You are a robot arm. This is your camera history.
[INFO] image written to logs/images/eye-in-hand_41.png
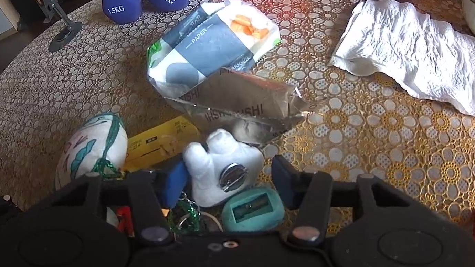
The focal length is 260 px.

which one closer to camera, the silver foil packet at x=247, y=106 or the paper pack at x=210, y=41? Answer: the silver foil packet
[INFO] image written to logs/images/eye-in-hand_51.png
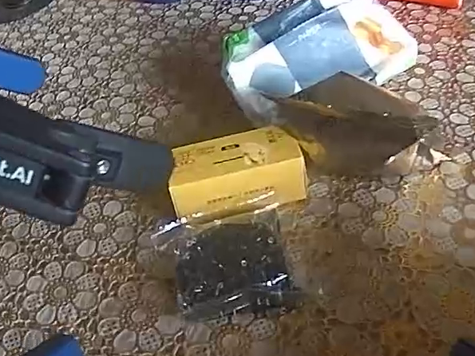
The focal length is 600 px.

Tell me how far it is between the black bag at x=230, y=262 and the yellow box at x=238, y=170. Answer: 1.9 in
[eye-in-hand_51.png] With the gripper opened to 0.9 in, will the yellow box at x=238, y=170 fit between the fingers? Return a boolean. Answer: false
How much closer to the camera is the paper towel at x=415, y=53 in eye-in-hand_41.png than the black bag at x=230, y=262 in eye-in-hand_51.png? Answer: 3.0 in
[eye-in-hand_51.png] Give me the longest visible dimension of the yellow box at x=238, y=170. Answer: 2.8 in
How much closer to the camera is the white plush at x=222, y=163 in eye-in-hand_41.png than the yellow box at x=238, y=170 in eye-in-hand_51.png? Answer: 6.3 in
